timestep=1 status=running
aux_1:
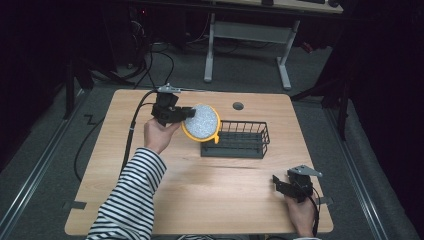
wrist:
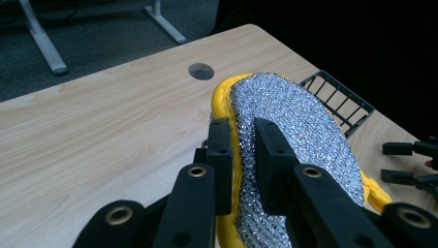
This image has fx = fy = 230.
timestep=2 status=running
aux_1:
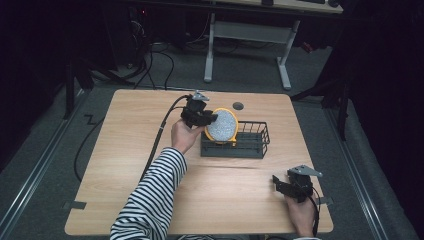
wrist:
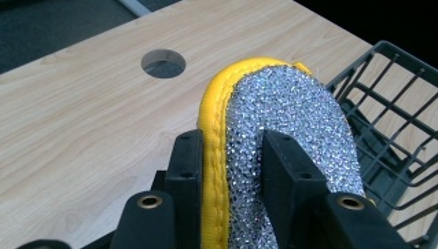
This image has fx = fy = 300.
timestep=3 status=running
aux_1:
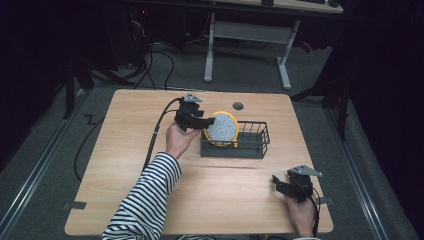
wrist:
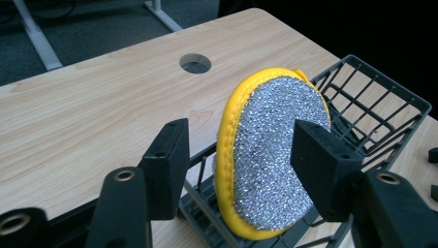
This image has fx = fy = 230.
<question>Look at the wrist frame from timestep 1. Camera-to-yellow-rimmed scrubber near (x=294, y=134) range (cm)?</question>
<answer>approx. 11.6 cm</answer>
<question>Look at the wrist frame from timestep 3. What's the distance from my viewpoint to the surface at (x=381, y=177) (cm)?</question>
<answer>approx. 6.5 cm</answer>
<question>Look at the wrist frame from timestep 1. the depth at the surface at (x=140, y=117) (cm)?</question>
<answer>approx. 33.6 cm</answer>
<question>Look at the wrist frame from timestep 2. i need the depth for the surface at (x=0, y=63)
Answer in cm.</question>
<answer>approx. 113.4 cm</answer>
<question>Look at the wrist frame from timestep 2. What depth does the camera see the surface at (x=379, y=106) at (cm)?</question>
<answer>approx. 34.5 cm</answer>
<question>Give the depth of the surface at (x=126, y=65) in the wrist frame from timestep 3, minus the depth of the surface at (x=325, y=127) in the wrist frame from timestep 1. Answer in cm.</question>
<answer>18.5 cm</answer>
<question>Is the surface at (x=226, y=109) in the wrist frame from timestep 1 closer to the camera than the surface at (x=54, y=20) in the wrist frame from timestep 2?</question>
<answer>yes</answer>
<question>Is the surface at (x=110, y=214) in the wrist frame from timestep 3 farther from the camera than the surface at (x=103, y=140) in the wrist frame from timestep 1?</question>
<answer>no</answer>
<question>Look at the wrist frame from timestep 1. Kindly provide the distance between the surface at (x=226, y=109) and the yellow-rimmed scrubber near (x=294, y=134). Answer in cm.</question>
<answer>approx. 3.8 cm</answer>
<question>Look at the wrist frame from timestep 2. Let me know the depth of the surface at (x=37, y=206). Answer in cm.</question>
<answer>approx. 21.3 cm</answer>
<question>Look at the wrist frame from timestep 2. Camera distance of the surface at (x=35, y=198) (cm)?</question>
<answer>approx. 21.7 cm</answer>
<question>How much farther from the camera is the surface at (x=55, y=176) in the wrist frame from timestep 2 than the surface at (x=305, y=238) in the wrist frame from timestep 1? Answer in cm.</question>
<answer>16.5 cm</answer>
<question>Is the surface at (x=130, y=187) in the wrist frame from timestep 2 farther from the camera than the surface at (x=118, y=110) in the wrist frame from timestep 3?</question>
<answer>no</answer>
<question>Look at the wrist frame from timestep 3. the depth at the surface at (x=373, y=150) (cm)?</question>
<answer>approx. 27.1 cm</answer>
